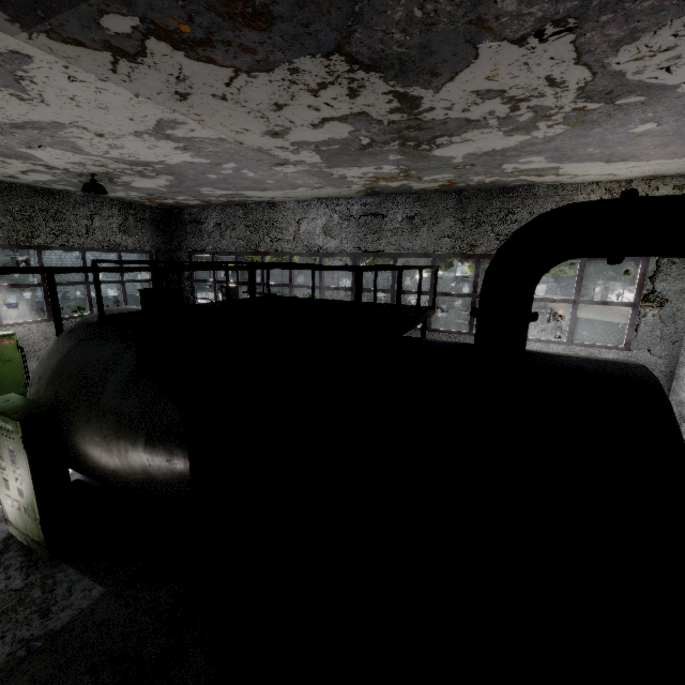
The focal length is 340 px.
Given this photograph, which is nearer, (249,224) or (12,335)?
(12,335)

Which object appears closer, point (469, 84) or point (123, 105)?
point (469, 84)

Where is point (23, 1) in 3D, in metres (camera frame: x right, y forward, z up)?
(-2.77, 2.97, 2.96)

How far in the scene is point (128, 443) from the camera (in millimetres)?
4906

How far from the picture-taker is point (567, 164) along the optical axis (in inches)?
289

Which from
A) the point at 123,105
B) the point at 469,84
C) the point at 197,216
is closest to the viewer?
the point at 469,84

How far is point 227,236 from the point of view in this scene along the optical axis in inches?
552

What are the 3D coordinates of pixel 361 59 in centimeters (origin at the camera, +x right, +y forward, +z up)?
(20, 371, 307)

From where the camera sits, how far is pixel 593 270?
107 feet

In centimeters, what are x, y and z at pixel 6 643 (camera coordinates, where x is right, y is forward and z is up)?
(-422, 431, -379)

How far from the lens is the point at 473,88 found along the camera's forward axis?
4273mm

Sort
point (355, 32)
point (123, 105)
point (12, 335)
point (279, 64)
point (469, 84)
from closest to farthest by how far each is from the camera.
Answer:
point (355, 32)
point (279, 64)
point (469, 84)
point (123, 105)
point (12, 335)

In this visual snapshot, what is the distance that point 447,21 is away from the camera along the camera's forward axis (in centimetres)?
311

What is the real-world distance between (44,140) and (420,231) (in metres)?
9.19

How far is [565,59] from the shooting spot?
364cm

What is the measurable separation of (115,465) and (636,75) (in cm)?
846

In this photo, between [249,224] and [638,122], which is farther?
[249,224]

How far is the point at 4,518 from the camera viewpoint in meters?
5.92

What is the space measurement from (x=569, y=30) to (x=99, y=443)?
7609mm

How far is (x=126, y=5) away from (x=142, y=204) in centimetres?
1298

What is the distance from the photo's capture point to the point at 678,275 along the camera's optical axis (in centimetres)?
841

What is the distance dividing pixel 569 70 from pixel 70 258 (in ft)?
133

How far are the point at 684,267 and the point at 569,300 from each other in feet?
7.94
